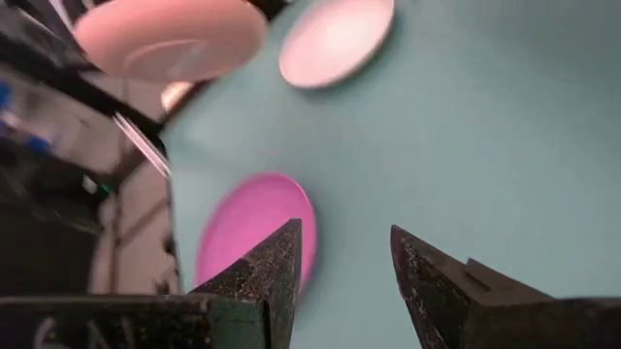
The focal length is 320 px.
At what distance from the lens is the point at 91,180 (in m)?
0.75

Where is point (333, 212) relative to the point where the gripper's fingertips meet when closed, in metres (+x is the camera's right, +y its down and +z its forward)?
(0.014, 0.025, 0.261)

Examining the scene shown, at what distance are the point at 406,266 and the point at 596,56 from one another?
0.33 metres

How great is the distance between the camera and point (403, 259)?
0.09 meters

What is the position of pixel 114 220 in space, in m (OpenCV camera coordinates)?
(-1.701, 0.382, 2.677)

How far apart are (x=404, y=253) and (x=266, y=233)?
335 millimetres

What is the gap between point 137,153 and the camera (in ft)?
2.38

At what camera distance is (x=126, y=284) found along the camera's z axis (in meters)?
2.15

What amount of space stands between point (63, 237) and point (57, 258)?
7.11 inches

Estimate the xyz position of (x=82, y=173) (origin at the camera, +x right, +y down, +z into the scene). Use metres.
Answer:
(-0.546, -0.007, 0.742)

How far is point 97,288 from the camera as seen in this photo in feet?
7.75

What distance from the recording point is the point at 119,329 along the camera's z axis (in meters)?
0.04

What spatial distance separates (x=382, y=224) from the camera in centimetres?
32.9

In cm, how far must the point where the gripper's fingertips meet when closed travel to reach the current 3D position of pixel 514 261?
21.6

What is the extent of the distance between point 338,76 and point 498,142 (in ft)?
0.73

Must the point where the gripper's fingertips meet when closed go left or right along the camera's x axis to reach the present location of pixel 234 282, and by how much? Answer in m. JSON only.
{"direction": "left", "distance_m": 0.026}

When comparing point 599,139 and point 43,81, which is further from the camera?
point 43,81

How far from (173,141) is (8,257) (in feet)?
7.91

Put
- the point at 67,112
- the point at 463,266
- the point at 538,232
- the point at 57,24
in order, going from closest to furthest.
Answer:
the point at 463,266 → the point at 538,232 → the point at 57,24 → the point at 67,112

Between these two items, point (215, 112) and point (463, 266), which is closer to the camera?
point (463, 266)

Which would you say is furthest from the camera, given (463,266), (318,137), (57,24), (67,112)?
(67,112)

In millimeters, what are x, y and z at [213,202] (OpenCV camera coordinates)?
(-159, 42, 507)

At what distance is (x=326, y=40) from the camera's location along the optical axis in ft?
1.66

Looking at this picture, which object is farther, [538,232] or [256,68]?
[256,68]

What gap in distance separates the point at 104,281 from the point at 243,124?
246.7 centimetres

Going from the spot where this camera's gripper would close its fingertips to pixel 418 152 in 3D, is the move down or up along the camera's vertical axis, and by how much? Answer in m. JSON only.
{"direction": "up", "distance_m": 0.044}

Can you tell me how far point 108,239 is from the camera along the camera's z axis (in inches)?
102.35
